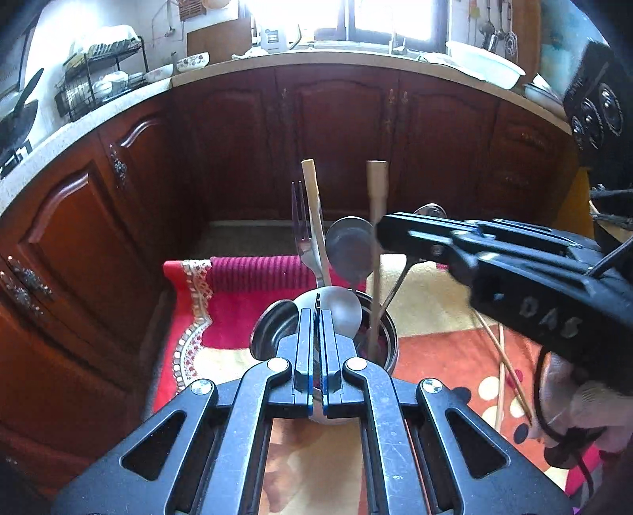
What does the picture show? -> A robot gripper reaches toward a container of kitchen utensils on a colourful cloth, with a kitchen counter and cabinets behind.
What distance separates the fork at 301,222 from the camera? -> About 17.5cm.
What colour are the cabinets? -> The cabinets are reddish brown.
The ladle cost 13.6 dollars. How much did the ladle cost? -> The ladle cost 13.6 dollars.
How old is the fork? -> Can't tell from the photo.
